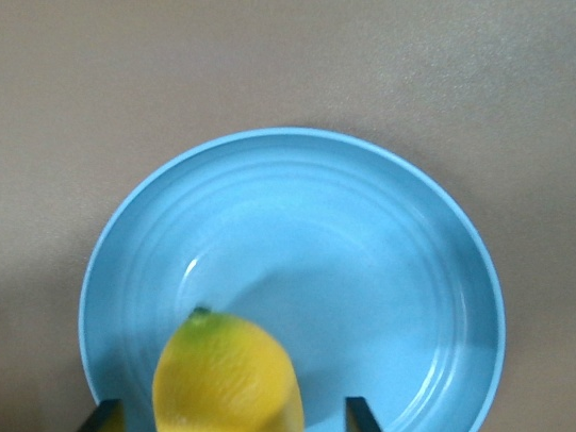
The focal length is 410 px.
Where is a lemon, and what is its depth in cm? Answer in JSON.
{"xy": [228, 404], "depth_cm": 16.3}
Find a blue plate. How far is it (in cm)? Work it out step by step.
Pixel: (308, 233)
Edge pixels: (92, 389), (484, 247)
Apparent span = √((484 − 92)² + (389 − 247)²) = 417 px
True span ≈ 19.7 cm
Depth = focal length × true span ÷ apparent span = 410 × 19.7 ÷ 417 = 19.4 cm
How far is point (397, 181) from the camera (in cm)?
18.2
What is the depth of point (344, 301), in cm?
20.8
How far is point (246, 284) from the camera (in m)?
0.212
